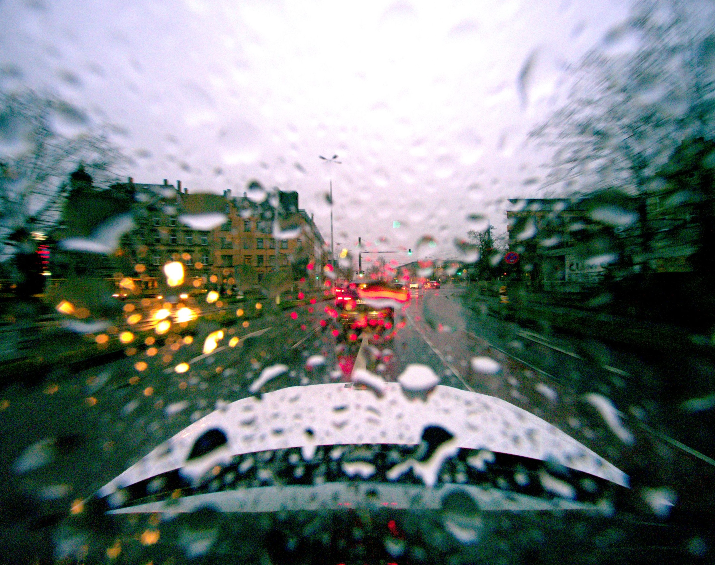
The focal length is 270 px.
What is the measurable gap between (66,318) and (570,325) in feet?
84.8

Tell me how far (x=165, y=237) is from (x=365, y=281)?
55737 mm

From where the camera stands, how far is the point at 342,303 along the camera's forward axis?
25.9 ft

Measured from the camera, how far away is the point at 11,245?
18.4 metres

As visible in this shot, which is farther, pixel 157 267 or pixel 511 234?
pixel 157 267

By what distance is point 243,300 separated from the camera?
28142mm

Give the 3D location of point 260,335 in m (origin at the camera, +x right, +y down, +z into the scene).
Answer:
(-2.95, 1.57, 7.75)

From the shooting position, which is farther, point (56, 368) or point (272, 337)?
point (272, 337)

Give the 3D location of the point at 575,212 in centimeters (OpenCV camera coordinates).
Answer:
(1005, -317, 1265)

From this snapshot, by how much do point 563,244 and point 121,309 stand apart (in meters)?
30.7

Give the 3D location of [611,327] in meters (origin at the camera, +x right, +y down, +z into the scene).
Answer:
(7.49, 1.37, 8.05)

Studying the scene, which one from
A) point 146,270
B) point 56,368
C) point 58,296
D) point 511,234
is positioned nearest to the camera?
point 56,368

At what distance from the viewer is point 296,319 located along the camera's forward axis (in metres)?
11.1

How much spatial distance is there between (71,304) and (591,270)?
4975cm

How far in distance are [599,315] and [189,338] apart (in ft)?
48.0

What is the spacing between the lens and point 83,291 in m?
37.4

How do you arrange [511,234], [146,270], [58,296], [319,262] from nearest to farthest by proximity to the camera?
[511,234] → [58,296] → [146,270] → [319,262]

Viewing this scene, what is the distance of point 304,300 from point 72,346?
13759 mm

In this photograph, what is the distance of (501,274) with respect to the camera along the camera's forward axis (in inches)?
531

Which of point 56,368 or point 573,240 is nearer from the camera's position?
point 56,368

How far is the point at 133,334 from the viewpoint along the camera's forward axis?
24.5 ft

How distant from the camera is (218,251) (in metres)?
51.1

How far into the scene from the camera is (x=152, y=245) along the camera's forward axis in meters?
49.0
